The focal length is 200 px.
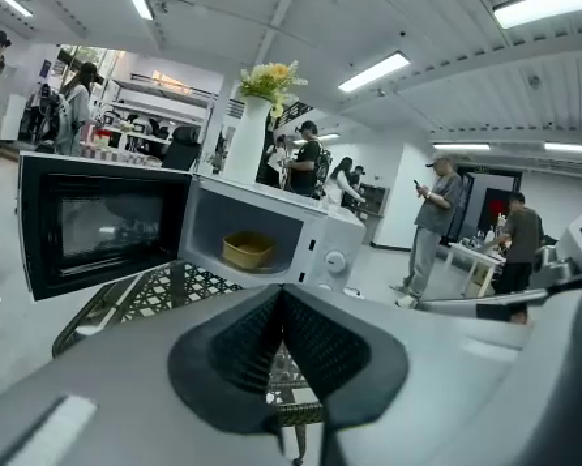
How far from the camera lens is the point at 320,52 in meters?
2.08

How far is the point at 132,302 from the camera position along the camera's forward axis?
0.33 m

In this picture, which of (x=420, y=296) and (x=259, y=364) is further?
(x=420, y=296)

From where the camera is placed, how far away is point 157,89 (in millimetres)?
2285

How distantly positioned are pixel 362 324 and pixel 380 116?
4.73m

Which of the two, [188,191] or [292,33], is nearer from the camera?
[188,191]

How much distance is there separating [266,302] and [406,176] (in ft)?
15.11

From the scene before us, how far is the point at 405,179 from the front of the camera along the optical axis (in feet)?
12.42

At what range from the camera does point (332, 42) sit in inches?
70.66

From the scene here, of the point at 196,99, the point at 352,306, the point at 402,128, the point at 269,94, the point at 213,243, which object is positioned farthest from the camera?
the point at 402,128

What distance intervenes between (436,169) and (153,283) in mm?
2474

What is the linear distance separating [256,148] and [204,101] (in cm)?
331.7

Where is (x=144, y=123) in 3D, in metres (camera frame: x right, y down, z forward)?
(-2.419, -1.687, 2.407)

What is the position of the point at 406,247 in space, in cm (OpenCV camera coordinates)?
(266.7, 40.8, 428.0)

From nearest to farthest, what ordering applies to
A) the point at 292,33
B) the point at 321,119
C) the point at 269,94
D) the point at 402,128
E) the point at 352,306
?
1. the point at 352,306
2. the point at 269,94
3. the point at 292,33
4. the point at 402,128
5. the point at 321,119

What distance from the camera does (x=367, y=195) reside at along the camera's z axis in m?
4.25

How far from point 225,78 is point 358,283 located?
3954 millimetres

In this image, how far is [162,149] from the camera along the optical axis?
3000 mm

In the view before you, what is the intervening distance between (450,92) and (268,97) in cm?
332.0

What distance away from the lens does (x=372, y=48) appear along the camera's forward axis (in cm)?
172.3

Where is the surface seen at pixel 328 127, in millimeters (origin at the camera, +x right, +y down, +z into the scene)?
(1011, -2759, 4642)

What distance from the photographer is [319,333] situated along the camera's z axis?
0.08m

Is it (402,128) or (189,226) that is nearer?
(189,226)
